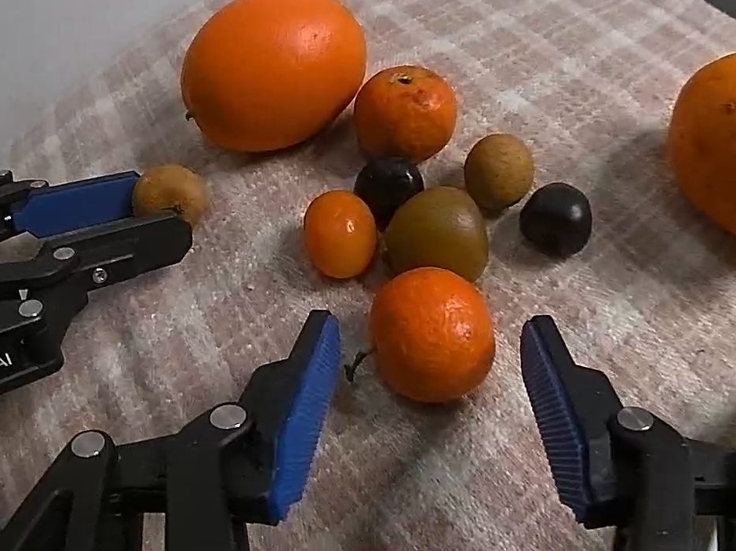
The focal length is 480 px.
The kumquat is approximately 1.0 inches in width.
The brown-green fruit has a depth from the camera of 6.1 inches.
A string stretched from the brown-green fruit @ (169, 194) to the mandarin @ (405, 111) would measure 3.5 inches.
